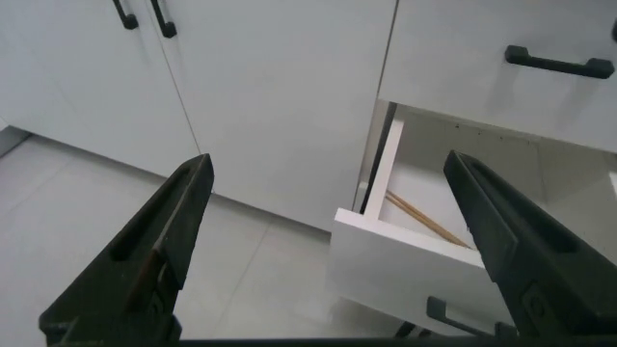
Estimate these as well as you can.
Q1. Along the viewing direction, how far away is the point at (379, 27), in centimetres?
A1. 40.3 centimeters

Q2. From the camera, how far is the drawer at (387, 260), in centimetres?
A2. 36.6 centimeters

Q3. Is the point at (141, 139) or the point at (134, 268) the nearer one?
A3. the point at (134, 268)

Q4. Distance from the point at (146, 43) to the drawer at (387, 260), in centimetres?
A4. 54.7 centimeters

